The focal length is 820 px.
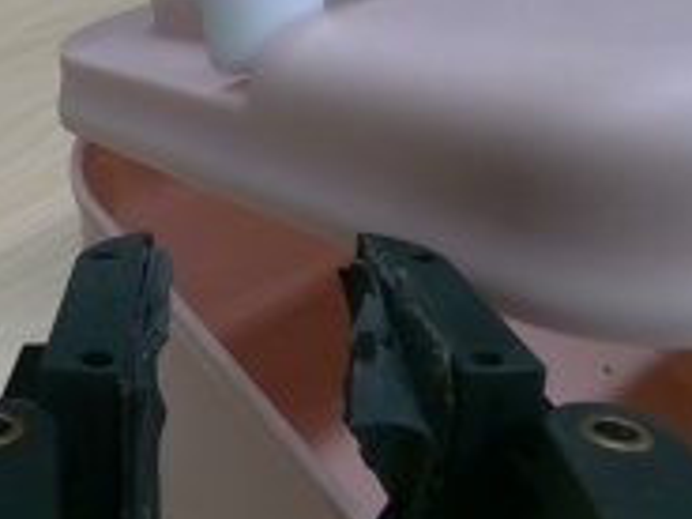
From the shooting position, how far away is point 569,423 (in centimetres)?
7.6

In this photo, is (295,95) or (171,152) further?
(171,152)

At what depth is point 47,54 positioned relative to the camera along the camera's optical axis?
402mm

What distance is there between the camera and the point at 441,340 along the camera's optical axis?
8.4cm

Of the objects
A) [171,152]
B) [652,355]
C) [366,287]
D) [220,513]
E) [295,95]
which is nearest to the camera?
[366,287]

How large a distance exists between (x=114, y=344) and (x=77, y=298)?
1.1cm

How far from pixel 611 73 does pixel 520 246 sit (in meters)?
0.03

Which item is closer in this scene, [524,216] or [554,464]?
[554,464]

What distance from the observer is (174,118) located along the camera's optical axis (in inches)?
6.21

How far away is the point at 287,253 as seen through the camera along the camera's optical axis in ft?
1.06

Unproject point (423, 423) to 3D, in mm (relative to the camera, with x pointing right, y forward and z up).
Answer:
(7, 84, -16)

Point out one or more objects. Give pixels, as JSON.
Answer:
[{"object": "lid", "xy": [611, 95]}]

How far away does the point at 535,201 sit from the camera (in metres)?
0.12

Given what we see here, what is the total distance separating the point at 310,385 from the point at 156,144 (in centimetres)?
16.2

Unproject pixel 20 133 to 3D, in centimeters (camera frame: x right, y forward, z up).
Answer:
(-15.1, 36.1, 5.9)

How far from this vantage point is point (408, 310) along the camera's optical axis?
9.1cm

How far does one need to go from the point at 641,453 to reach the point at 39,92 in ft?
1.21

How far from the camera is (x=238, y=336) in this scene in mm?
313
